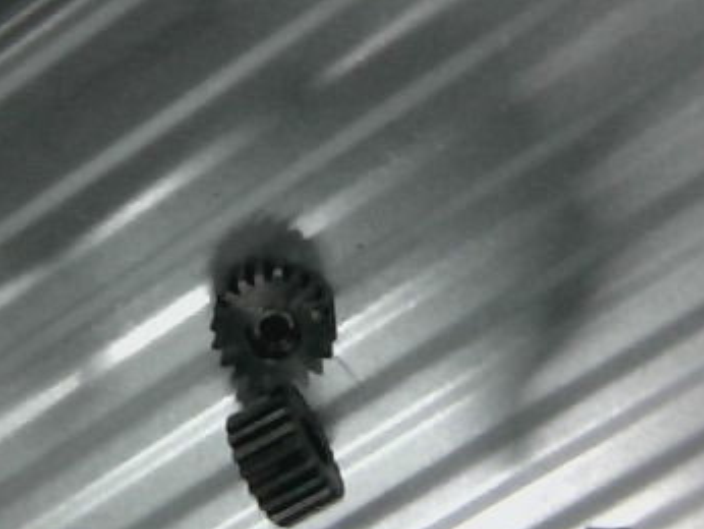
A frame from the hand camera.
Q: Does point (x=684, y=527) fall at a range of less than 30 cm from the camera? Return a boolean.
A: true
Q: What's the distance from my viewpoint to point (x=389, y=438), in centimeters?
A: 17.5 cm
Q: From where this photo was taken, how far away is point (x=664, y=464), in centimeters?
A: 17.8 cm
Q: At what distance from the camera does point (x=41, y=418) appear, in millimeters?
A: 171 mm
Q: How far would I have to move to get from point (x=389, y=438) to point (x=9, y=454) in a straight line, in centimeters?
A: 7.0 cm
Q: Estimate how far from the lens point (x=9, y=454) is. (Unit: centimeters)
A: 17.2 cm
